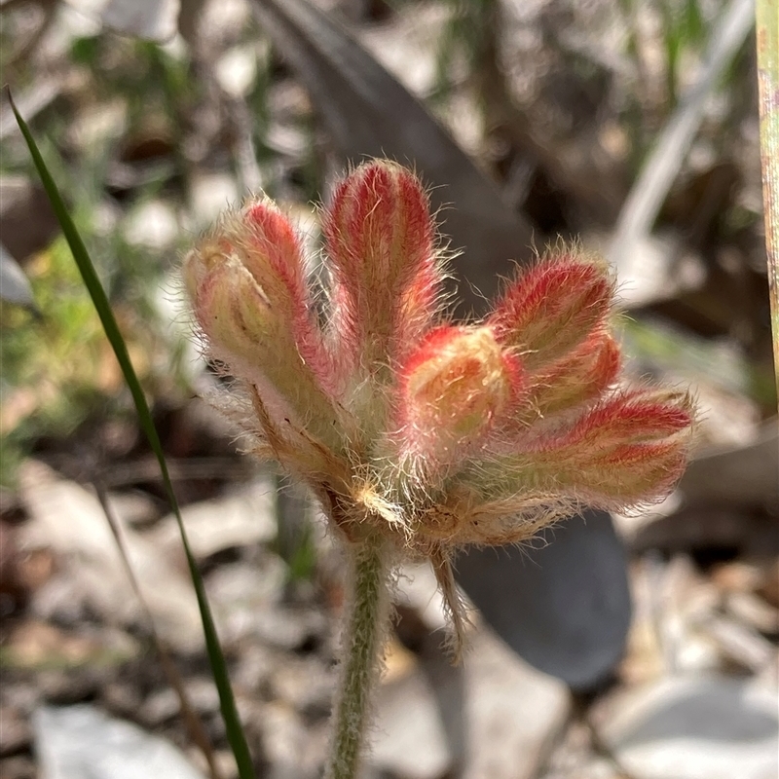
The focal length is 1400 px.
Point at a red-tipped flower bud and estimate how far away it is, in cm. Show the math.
Pixel: (263, 312)
Edge pixels: (224, 218), (315, 432)
Apparent size = √((315 − 224)² + (432 − 218)²) = 233 px
Real size ≈ 2.0 cm
Depth = focal length × real size / apparent size = 1400 × 2.0 / 233 = 12.0 cm
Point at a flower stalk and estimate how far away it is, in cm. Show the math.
Pixel: (422, 398)
Edge pixels: (212, 233), (636, 505)
Apparent size = √((636 − 212)² + (505 − 233)²) = 504 px
Real size ≈ 4.4 cm
Depth = focal length × real size / apparent size = 1400 × 4.4 / 504 = 12.2 cm
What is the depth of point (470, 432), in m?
0.116
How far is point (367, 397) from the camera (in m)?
0.125
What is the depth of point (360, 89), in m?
0.172
